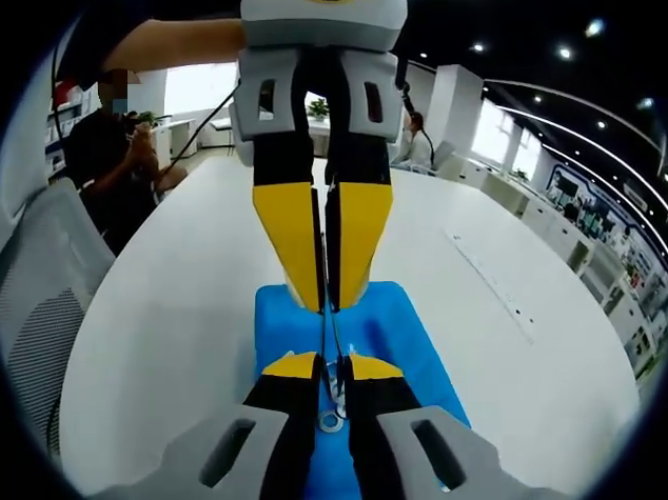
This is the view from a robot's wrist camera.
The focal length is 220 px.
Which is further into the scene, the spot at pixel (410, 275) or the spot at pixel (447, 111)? the spot at pixel (447, 111)
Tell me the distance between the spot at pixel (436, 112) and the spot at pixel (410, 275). 4404 millimeters
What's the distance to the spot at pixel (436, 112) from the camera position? 3291 millimeters
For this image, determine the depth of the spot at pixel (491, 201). 783 millimeters
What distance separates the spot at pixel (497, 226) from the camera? 525 millimeters
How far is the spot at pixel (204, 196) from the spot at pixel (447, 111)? 4227 millimeters
